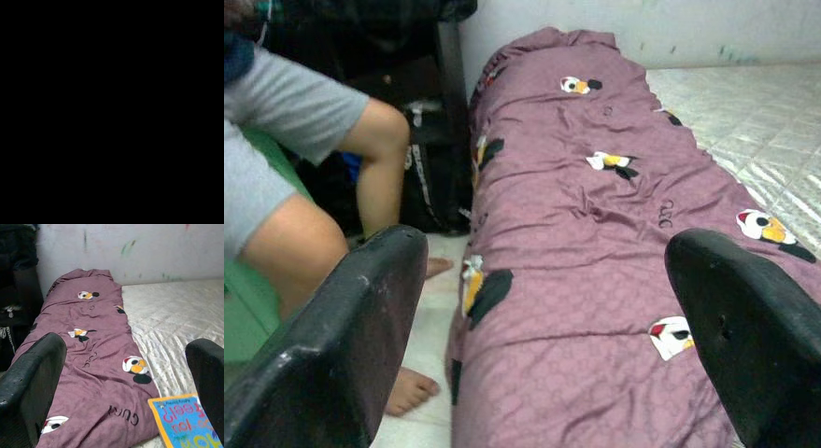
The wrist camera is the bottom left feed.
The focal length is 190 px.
- Has the colourful book at pixel x=184, y=422 got more than 20 centimeters of space between it and the camera?
- yes
- Has the spot at pixel x=45, y=305 got more than 300 centimeters of space between it and the camera?
- no
- Has the spot at pixel x=60, y=280 got more than 230 centimeters of space between it and the camera?
- no
- Has the spot at pixel x=68, y=379 got more than 20 centimeters of space between it and the camera?
- yes
- Has the spot at pixel x=58, y=291 got more than 77 centimeters of space between it and the camera?
- yes
